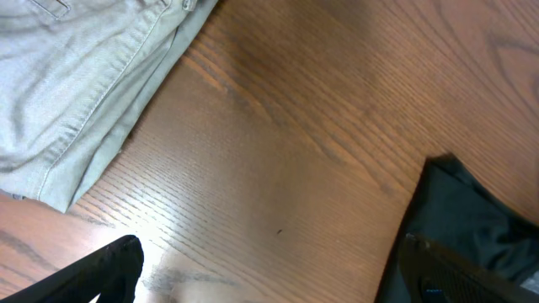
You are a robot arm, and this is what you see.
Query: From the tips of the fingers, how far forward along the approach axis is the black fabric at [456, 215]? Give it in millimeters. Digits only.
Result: 224
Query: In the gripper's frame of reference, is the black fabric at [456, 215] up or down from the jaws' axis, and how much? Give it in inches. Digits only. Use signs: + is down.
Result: 6.6
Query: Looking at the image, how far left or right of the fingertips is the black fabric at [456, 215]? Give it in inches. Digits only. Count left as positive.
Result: -9.9
